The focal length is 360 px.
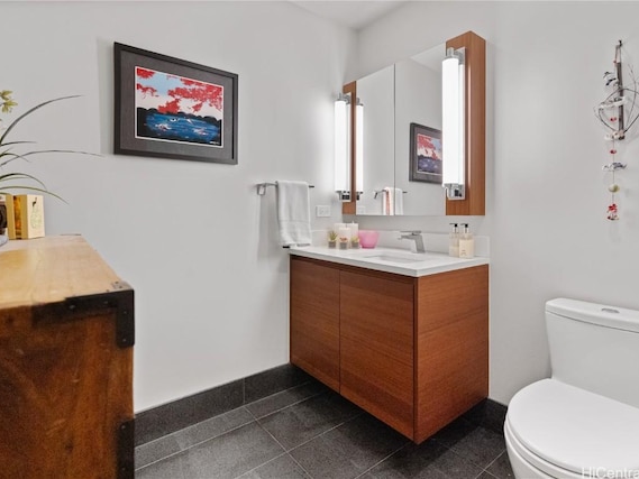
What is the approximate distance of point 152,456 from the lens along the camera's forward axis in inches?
65.2

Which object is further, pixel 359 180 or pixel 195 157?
pixel 359 180

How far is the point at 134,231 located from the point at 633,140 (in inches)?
83.9

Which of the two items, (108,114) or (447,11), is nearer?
(108,114)

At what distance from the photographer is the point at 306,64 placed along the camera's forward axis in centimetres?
231

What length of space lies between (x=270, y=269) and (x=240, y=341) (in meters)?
0.45

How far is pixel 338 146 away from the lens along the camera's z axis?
8.08ft

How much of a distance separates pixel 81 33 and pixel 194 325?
1.45 m

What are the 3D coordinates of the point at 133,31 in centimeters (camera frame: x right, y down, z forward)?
(-87, -97, 167)

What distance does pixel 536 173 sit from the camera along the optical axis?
168 cm

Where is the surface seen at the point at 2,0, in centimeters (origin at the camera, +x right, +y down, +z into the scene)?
(-123, -93, 139)

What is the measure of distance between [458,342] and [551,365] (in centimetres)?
37

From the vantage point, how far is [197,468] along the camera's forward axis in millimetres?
1579

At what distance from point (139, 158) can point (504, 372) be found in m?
2.08

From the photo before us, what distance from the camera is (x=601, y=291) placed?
1.50 m

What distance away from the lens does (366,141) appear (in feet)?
7.96

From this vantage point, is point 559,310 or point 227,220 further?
point 227,220

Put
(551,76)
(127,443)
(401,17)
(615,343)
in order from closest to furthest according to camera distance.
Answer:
1. (127,443)
2. (615,343)
3. (551,76)
4. (401,17)

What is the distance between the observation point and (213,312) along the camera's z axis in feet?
6.49

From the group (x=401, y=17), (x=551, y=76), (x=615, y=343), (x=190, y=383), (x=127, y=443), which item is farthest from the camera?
(x=401, y=17)

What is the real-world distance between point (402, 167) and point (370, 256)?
0.58m

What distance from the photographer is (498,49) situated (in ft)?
5.93

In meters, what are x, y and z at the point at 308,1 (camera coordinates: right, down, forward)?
(-0.07, -1.46, 2.21)
